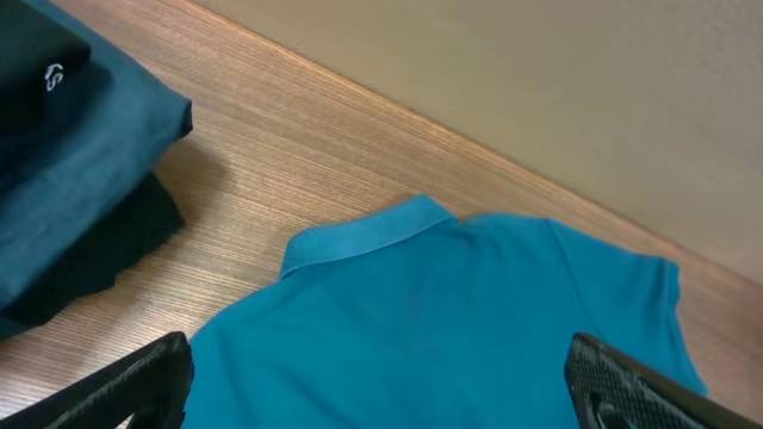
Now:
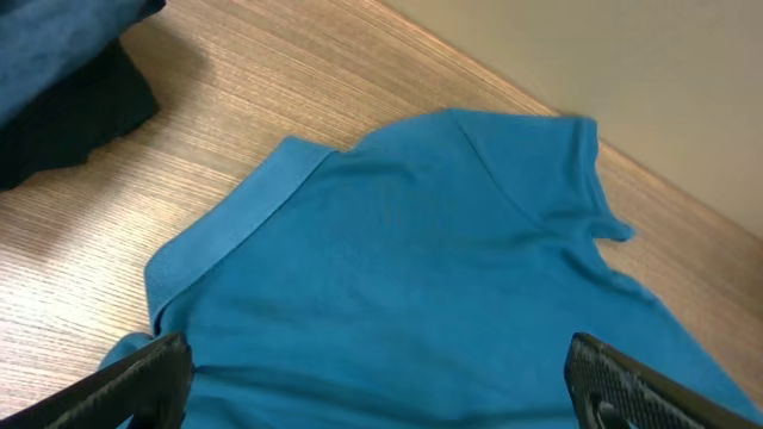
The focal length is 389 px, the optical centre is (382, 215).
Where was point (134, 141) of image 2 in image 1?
[158, 256]
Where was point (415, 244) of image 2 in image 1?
[437, 338]
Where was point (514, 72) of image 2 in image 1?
[518, 153]
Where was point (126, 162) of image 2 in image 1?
[151, 278]
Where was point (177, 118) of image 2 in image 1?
[200, 229]
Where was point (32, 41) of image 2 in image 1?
[76, 188]
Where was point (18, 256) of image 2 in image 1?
[42, 389]
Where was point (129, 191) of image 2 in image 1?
[153, 308]
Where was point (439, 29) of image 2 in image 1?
[444, 119]
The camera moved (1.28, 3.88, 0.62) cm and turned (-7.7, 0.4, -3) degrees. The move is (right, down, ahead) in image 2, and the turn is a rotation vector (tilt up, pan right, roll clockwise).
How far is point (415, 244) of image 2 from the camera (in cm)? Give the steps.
Same point in image 1: (437, 338)
Lens distortion: small
Without the rotation = (437, 338) rotated by (7.7, -0.4, 3) degrees = (428, 285)
Parallax in y = 285 - 244 = 41 px
Pixels from centre = 285 - 215 = 70 px
Depth = (focal length * move down - pixels from centre * move ahead) / parallax = (389 * 3.88 - 70 * 0.62) / 41 = (1509.32 - 43.4) / 41 = 1465.92 / 41 = 35.8 cm
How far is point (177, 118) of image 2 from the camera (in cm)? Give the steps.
Same point in image 1: (200, 229)
Lens distortion: small
Without the rotation = (200, 229) rotated by (7.7, -0.4, 3) degrees = (196, 167)
Parallax in y = 167 - 118 = 49 px
Pixels from centre = 167 - 215 = -48 px
Depth = (focal length * move down - pixels from centre * move ahead) / parallax = (389 * 3.88 - (-48) * 0.62) / 49 = (1509.32 - (-29.76)) / 49 = 1539.08 / 49 = 31.4 cm
